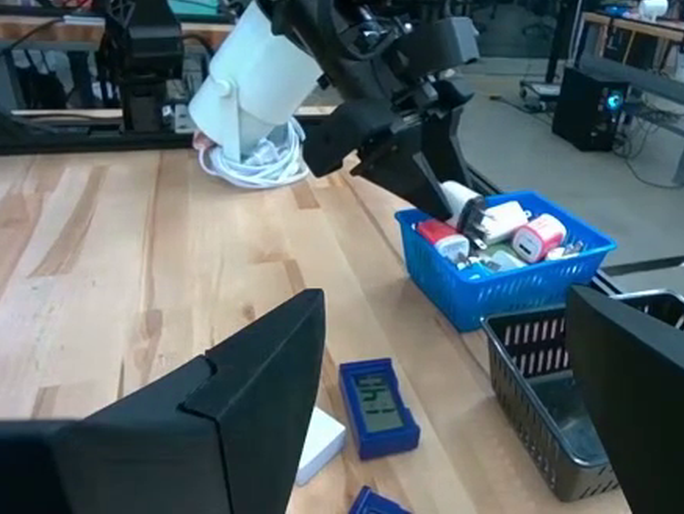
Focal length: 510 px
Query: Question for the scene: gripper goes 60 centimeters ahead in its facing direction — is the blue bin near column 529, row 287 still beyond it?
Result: No
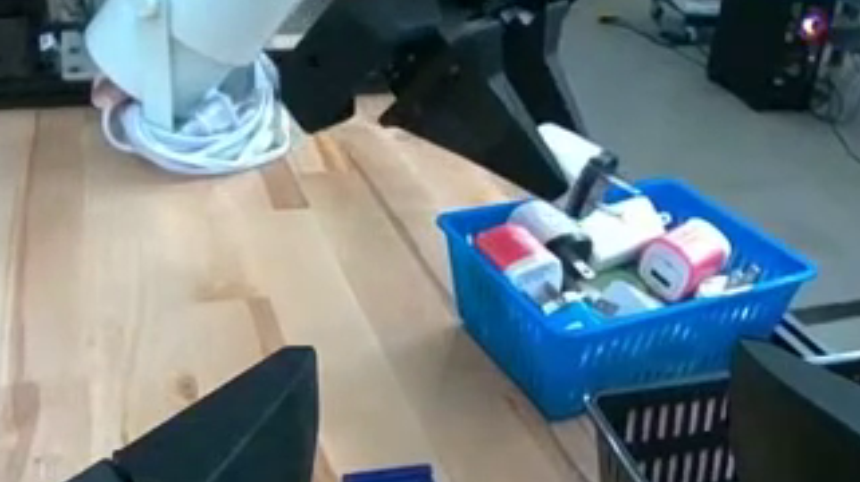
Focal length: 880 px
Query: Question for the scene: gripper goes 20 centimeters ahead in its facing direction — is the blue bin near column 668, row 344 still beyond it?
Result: Yes
